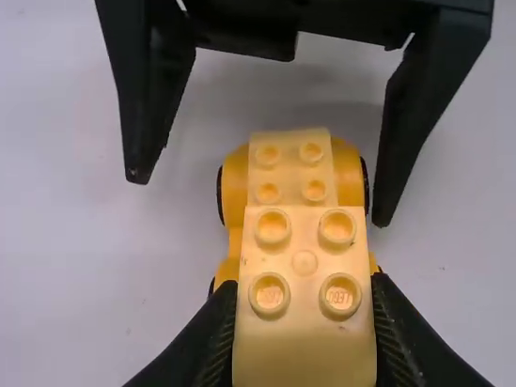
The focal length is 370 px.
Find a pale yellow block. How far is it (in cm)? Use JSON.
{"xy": [304, 330], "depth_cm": 8.1}
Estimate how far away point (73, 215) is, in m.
0.170
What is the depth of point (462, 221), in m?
0.163
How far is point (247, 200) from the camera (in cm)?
12.0
